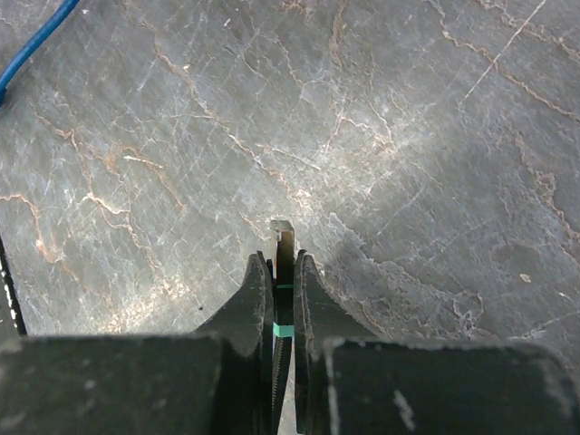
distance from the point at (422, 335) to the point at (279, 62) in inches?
I get 5.4 in.

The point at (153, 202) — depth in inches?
Around 8.8 in.

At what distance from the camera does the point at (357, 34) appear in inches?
The camera is 6.6 in from the point at (357, 34).

